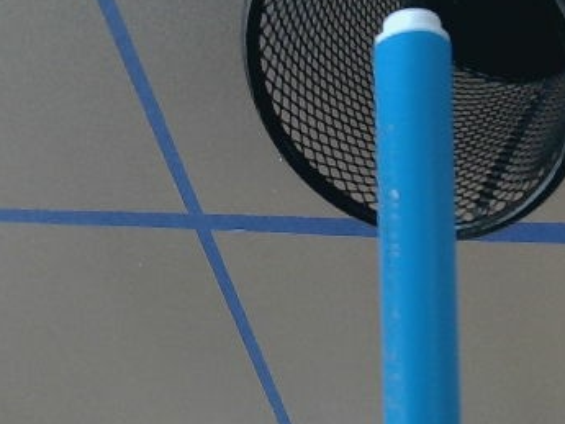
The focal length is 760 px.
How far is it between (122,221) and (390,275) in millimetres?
328

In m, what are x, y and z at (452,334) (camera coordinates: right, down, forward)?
(0.031, 0.023, 0.136)

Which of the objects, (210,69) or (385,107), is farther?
(210,69)

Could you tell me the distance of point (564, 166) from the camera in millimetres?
178

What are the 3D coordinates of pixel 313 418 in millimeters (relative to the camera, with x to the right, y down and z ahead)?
(19, 128, 463)

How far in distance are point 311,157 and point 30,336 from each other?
0.422m

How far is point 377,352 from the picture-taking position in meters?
0.400

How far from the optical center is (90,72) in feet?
1.280

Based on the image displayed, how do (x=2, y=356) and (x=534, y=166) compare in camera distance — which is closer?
(x=534, y=166)

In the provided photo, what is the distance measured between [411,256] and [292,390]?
33.9 cm

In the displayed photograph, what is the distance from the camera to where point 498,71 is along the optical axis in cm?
27.4

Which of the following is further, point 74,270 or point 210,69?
point 74,270

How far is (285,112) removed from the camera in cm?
21.9

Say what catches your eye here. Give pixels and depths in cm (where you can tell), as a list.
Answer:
- black mesh cup [329,76]
- blue pen [420,303]: 13.4 cm

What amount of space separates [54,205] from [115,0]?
157 millimetres

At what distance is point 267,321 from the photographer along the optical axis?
43.1 cm

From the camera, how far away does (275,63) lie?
0.214 meters

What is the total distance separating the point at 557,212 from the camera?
0.298 m
